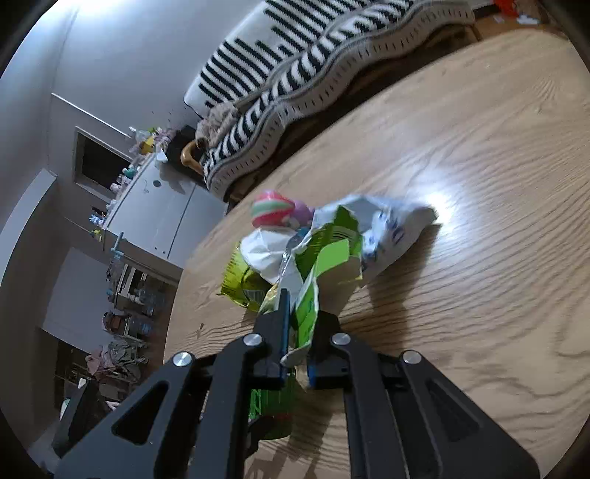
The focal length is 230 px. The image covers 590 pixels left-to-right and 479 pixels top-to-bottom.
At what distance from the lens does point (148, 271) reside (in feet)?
3.83

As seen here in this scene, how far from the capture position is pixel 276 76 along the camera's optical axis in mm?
1022

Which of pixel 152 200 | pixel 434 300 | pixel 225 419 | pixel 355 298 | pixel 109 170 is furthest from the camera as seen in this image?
pixel 109 170

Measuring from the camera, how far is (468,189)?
5.94 inches

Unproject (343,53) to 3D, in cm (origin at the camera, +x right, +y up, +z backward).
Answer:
(17.5, 69.6, -60.5)

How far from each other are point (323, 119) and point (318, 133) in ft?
0.23

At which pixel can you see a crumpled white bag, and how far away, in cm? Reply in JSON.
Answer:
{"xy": [390, 228], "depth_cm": 16.0}

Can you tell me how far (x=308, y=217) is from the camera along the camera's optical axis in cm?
25.4

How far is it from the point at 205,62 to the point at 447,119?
1.63 meters

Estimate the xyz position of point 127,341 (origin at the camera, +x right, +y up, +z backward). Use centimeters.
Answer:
(-256.0, -151.8, -241.0)

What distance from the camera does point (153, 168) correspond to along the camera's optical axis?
53.98 inches

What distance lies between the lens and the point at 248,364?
0.07m

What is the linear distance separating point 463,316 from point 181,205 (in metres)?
1.66

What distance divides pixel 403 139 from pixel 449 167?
80 mm

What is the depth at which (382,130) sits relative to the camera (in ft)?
0.87

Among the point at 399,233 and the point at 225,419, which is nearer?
the point at 225,419

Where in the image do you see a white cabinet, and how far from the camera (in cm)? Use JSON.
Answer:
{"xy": [162, 206], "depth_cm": 132.0}

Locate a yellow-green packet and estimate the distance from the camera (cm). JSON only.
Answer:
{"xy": [242, 283], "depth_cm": 26.2}

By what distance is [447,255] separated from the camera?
0.490 feet
